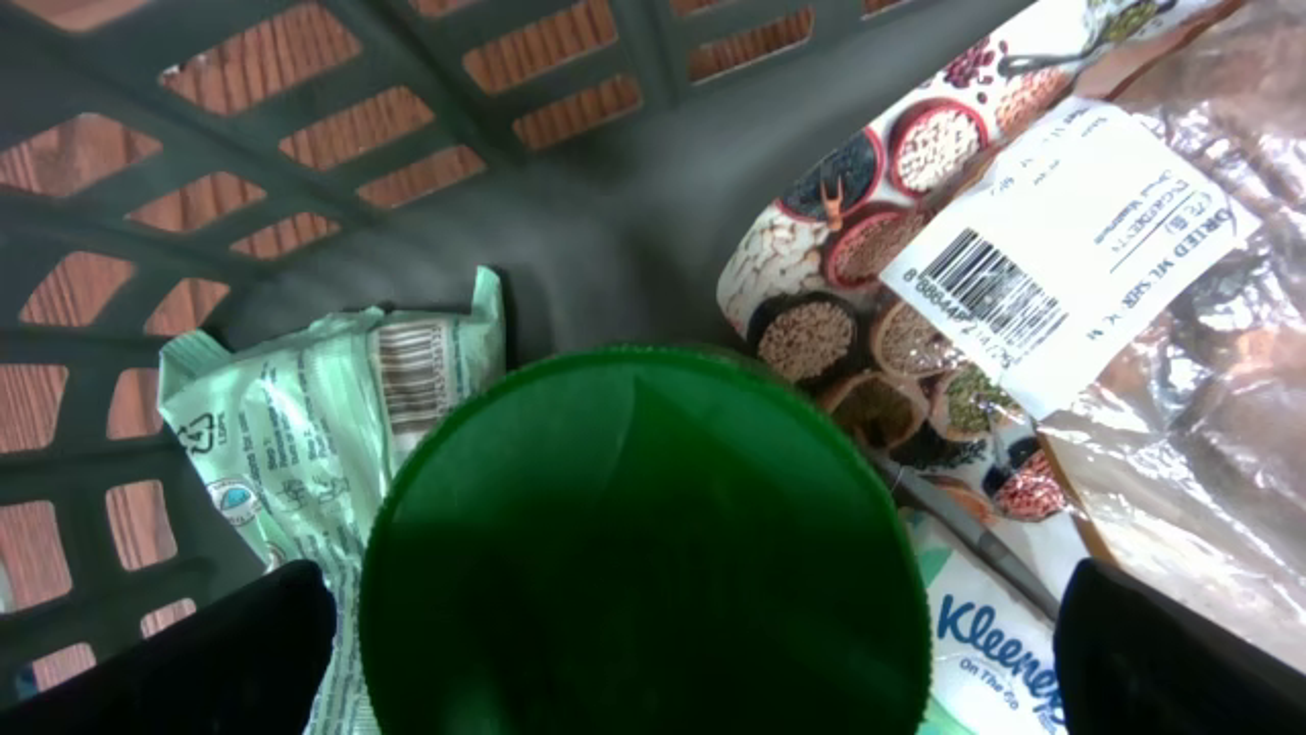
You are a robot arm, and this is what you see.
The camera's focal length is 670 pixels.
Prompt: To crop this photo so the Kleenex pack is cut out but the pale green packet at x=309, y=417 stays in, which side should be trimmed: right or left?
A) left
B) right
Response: B

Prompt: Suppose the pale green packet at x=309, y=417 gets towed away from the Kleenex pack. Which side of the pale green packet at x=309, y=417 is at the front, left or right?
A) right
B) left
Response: B

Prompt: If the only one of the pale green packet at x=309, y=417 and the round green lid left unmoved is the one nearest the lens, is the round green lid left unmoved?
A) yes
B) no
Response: A

